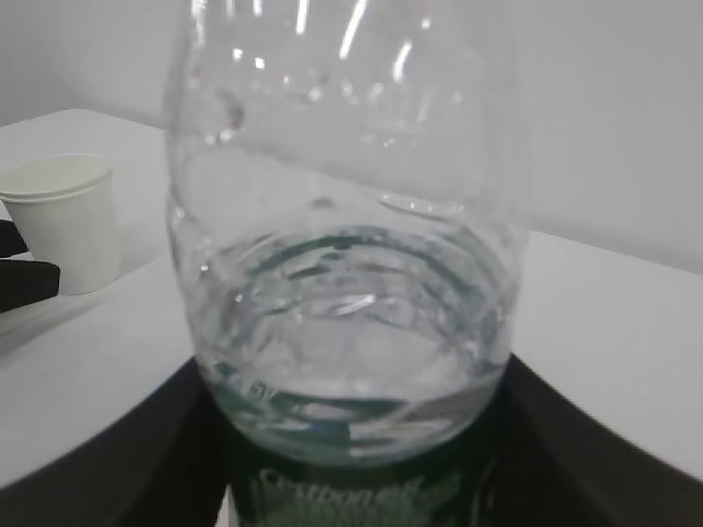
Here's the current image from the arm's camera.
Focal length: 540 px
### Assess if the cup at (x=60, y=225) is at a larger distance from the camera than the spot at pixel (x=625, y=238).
no

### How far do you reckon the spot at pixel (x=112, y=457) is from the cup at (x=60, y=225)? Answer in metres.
Looks like 0.338m.

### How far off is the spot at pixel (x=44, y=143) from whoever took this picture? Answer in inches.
Roughly 27.2in from the viewpoint.

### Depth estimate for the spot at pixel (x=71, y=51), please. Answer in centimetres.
Around 76.3cm.

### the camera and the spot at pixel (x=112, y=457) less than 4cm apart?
no

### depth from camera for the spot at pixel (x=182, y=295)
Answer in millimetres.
Its depth is about 396mm.

